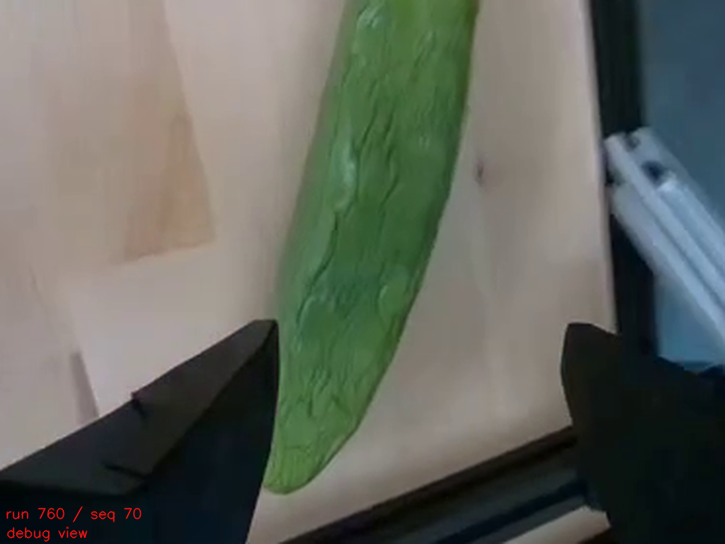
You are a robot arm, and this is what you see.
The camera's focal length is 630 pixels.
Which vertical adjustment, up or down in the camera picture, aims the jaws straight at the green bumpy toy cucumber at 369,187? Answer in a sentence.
Shift up.
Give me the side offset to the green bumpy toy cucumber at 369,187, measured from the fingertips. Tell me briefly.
12mm left, more or less.
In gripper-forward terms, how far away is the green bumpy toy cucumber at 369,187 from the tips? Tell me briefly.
Close to 70mm.
